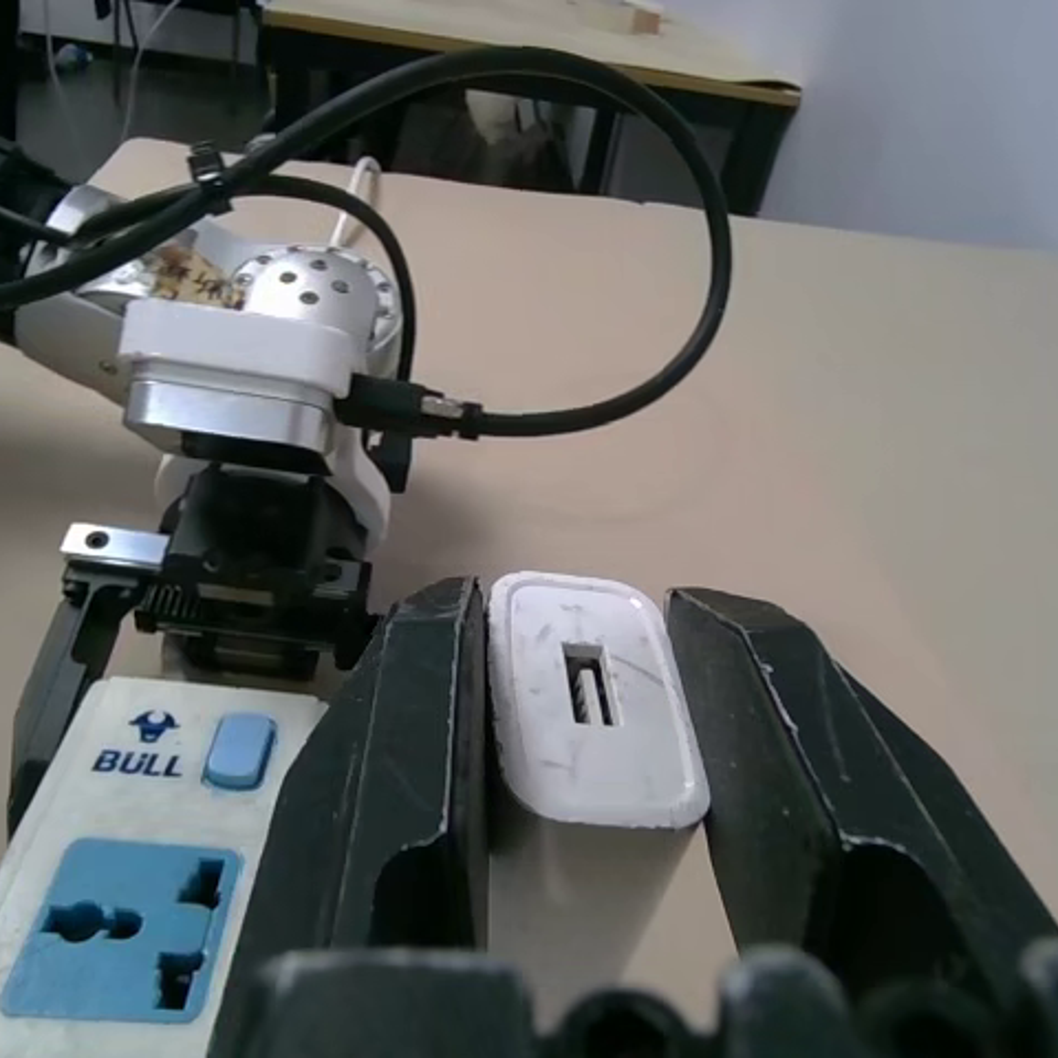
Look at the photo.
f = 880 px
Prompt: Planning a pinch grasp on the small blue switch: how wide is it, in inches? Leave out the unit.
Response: 0.5

